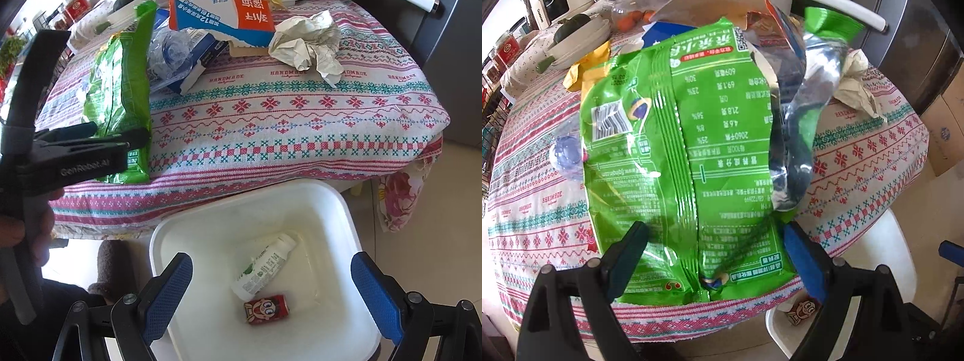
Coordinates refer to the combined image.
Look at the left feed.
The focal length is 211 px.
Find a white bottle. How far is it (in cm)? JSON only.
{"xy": [262, 269], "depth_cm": 39.8}
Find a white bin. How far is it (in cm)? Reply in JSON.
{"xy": [339, 216], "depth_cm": 21.3}
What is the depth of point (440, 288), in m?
0.395
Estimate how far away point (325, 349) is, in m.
0.211
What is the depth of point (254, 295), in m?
0.398
